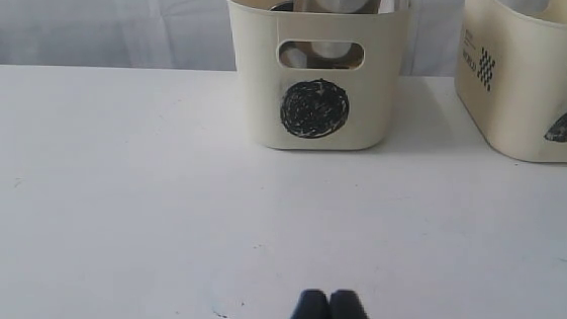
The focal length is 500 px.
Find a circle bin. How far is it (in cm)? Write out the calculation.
Position in the image: (304, 106)
Opposite edges: (237, 61), (401, 61)
Size in pixels = 401 - 237 = 164 px
True size ≈ 15.7 cm
Distance from the camera = focal length * true size / size in pixels = 500 * 15.7 / 164 = 47.9 cm
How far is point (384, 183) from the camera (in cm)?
47.7
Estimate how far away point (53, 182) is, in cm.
45.7
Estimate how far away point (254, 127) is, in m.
0.51
